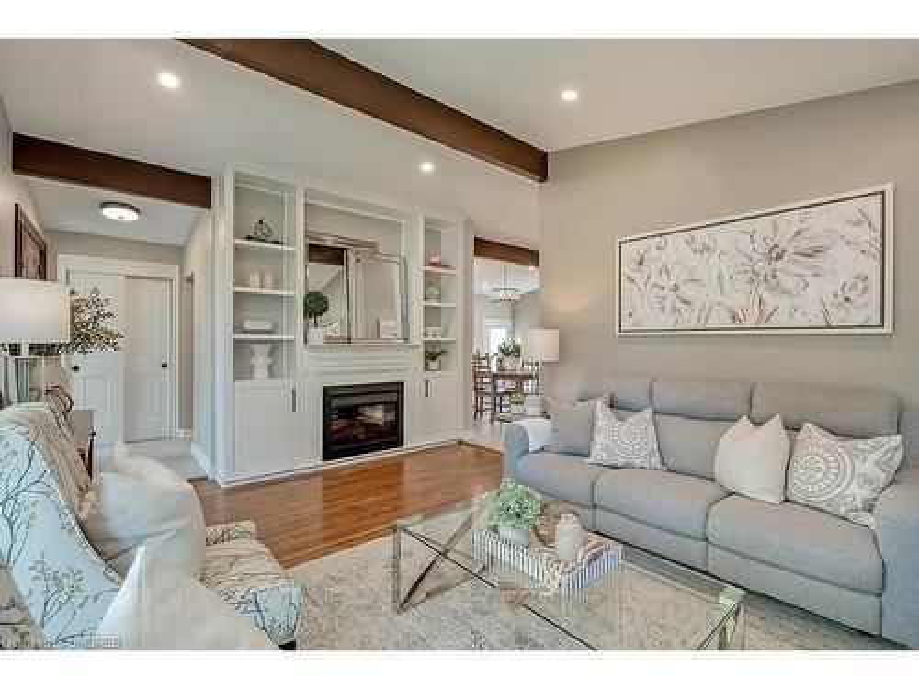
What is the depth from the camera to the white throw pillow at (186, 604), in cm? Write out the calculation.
Edges: (127, 572), (277, 650)
Actual size across the view ~ 25.0 cm
Size in the image = sqrt((277 - 127)**2 + (650 - 572)**2) = 169 px
Focal length ~ 460 px
Distance from the camera = focal length * actual size / size in the image = 460 * 25.0 / 169 = 68.0 cm
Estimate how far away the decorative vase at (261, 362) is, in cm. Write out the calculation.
Edges: (261, 344), (261, 380)
Actual size across the view ~ 32.1 cm
Size in the image = 380 - 344 = 36 px
Distance from the camera = focal length * actual size / size in the image = 460 * 32.1 / 36 = 410.2 cm
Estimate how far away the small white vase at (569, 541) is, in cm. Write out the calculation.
Edges: (571, 513), (567, 563)
Actual size across the view ~ 19.3 cm
Size in the image = sqrt((571 - 567)**2 + (563 - 513)**2) = 50 px
Distance from the camera = focal length * actual size / size in the image = 460 * 19.3 / 50 = 177.6 cm
